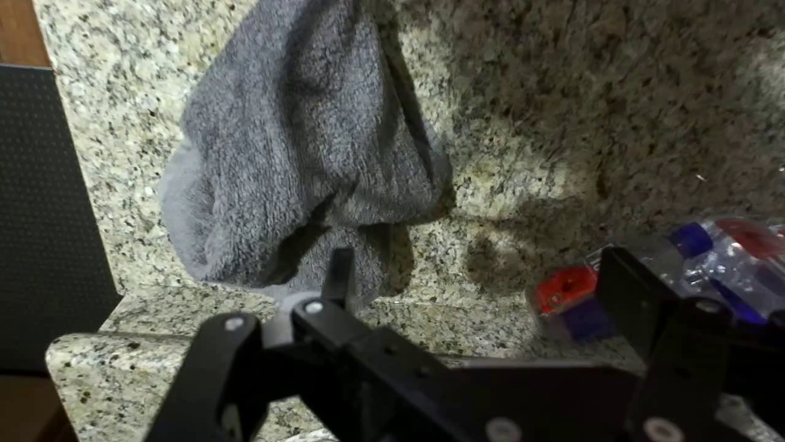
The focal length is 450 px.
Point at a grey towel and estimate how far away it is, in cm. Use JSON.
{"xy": [294, 153], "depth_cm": 24.6}
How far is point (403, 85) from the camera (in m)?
0.393
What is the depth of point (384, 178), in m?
0.295
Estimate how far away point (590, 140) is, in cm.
42.0
